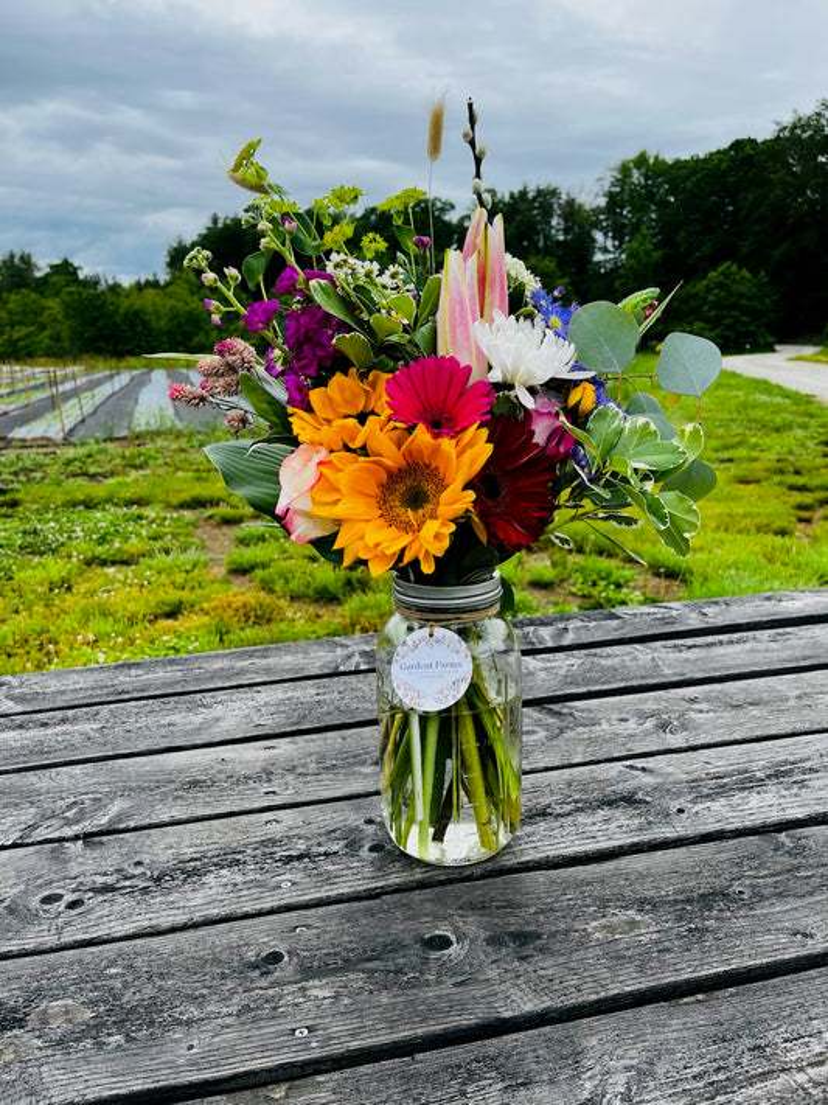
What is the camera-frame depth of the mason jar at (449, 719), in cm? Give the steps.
Edge pixels: (445, 587), (456, 865)
True size across the view ≈ 28.7 cm
Size in pixels = √((456 − 445)² + (865 − 587)²) = 278 px
Focal length ≈ 880 px
Depth = focal length × true size / size in pixels = 880 × 28.7 / 278 = 90.8 cm
